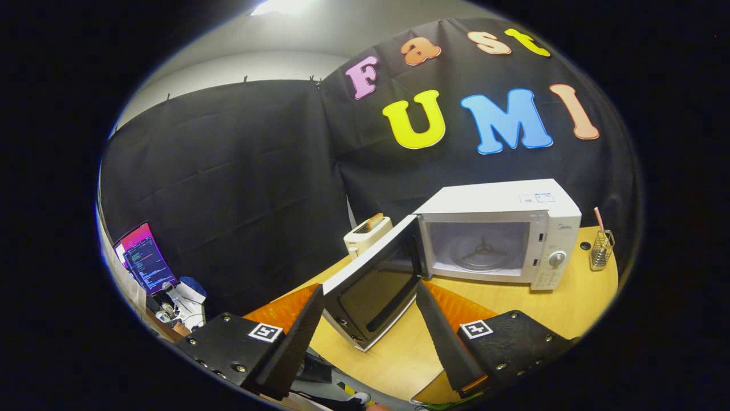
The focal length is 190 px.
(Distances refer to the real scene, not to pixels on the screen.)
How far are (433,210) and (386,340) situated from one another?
382 mm

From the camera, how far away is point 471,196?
47.5 centimetres

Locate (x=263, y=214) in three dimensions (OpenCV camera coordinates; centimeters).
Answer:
(-56.4, 0.9, 87.6)

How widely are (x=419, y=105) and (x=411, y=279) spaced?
841mm

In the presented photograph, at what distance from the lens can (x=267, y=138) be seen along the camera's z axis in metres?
0.864

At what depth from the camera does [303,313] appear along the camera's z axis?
92mm

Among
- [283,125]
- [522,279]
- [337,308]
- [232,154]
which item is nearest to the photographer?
[337,308]

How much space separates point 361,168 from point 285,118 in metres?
0.612

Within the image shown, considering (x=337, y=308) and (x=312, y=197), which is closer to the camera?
(x=337, y=308)

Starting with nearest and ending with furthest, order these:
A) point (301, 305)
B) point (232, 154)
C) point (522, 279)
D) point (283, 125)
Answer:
point (301, 305) → point (522, 279) → point (232, 154) → point (283, 125)

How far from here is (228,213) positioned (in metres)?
0.748

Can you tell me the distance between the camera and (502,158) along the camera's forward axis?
1.959 feet

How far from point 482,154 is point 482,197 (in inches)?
14.54

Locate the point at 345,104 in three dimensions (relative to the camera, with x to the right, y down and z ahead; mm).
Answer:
(-158, -786, 984)

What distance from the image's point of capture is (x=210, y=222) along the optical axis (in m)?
0.677

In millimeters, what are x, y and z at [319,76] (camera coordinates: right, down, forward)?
(-398, -1229, 1038)

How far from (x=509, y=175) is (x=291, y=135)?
1.161m

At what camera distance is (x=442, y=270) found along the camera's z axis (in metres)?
0.483

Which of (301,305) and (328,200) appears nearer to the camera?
(301,305)

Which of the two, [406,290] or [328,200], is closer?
[406,290]

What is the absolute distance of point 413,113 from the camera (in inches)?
30.31

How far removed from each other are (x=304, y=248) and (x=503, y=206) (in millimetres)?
1003

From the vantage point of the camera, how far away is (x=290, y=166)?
3.179 feet
